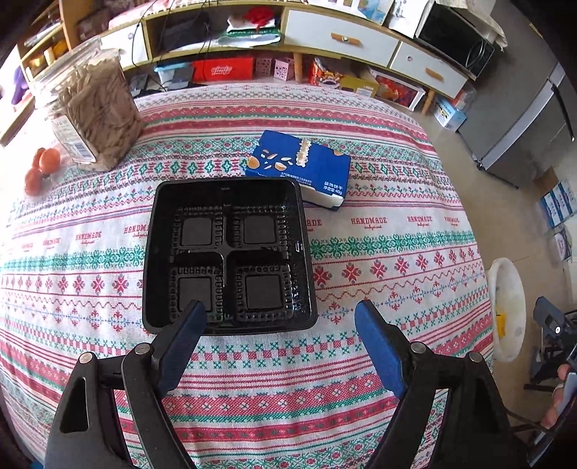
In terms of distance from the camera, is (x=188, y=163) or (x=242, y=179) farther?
(x=188, y=163)

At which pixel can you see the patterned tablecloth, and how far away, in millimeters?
(379, 252), 190 millimeters

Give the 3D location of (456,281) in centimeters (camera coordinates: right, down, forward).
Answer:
(19.6, 4.3, 19.0)

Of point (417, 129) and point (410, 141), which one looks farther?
point (417, 129)

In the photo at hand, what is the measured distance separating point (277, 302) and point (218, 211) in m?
0.08

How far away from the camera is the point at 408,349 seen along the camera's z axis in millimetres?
70

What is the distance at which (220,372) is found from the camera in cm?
13.7

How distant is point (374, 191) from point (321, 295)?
0.411ft

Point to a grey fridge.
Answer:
(522, 122)

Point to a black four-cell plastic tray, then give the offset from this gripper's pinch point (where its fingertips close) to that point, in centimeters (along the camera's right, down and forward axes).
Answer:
(227,252), offset (-3.9, -2.8, 2.2)

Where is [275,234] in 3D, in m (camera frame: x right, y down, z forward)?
(-0.005, -0.007, 0.170)

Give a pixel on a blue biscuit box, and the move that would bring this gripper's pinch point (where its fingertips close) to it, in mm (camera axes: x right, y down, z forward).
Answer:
(299, 166), offset (15, -102, 54)

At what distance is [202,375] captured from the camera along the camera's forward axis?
0.13 metres

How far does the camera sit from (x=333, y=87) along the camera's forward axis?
29.07 inches

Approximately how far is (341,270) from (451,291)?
0.14m

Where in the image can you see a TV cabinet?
(343, 34)

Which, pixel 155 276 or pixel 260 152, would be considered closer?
pixel 155 276

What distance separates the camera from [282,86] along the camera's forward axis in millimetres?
272

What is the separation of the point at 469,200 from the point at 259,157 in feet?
3.25

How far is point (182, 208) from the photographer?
0.551 ft

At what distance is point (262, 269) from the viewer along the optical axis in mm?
167

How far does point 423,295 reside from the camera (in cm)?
18.0
